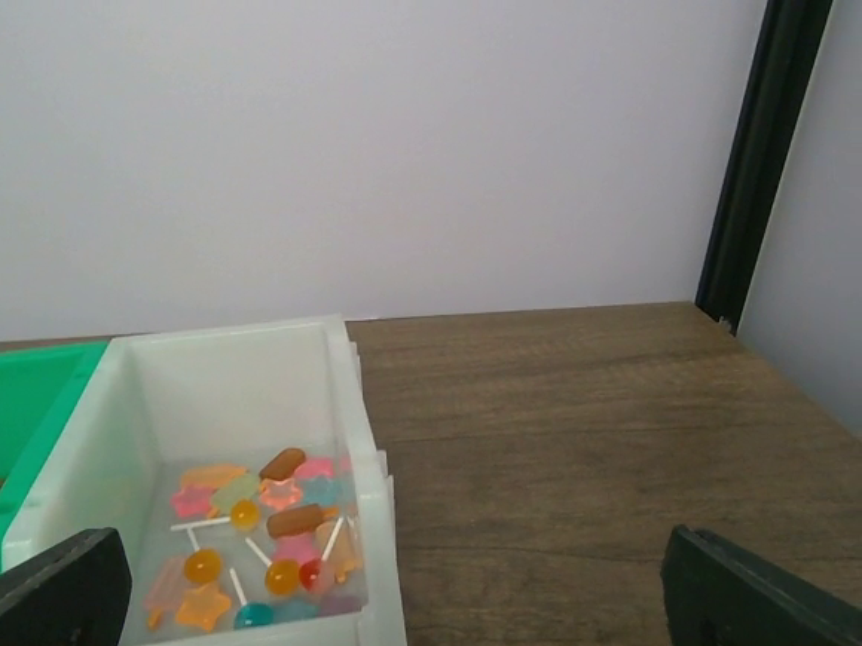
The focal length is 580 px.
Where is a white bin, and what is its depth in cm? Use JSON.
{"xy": [170, 401], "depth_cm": 31.1}
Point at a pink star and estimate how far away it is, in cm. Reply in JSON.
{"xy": [193, 501], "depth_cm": 29.6}
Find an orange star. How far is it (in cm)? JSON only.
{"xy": [202, 608], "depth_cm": 23.9}
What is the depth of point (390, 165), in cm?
46.3
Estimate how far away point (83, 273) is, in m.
0.493
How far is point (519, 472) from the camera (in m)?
0.315
